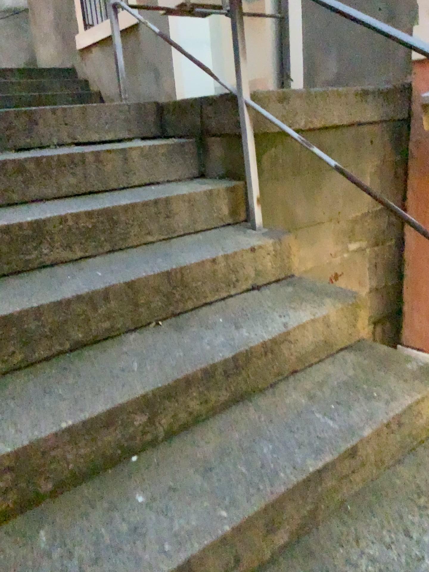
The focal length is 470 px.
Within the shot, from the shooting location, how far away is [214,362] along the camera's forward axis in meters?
1.26

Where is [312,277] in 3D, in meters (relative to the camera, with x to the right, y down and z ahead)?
(0.49, -0.01, 2.31)

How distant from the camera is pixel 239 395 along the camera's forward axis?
1327mm

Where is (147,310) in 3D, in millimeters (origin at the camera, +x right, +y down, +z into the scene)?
(-203, 95, 1453)

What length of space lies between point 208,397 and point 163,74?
3.71 meters

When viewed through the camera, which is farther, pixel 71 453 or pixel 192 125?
pixel 192 125

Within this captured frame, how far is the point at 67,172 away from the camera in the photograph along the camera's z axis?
1.84m

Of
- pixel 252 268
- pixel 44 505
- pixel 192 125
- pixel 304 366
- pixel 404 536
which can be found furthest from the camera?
pixel 192 125

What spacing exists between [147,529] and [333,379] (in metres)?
0.72

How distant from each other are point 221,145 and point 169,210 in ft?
1.55

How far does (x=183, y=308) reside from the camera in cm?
154

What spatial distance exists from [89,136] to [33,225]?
83 cm

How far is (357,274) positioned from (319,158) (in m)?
0.92

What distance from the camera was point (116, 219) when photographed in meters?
1.66

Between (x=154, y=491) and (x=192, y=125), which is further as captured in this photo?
(x=192, y=125)

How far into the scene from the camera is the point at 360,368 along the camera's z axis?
58.4 inches

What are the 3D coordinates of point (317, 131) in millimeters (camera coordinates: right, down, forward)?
(474, -675, 2156)

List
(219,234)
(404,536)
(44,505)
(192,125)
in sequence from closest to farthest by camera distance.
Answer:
1. (44,505)
2. (404,536)
3. (219,234)
4. (192,125)

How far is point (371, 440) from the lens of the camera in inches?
47.2

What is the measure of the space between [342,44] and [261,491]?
8.24ft

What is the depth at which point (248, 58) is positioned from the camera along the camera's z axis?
11.7 ft

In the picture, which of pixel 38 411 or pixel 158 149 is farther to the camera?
pixel 158 149

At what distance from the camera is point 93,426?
42.0 inches
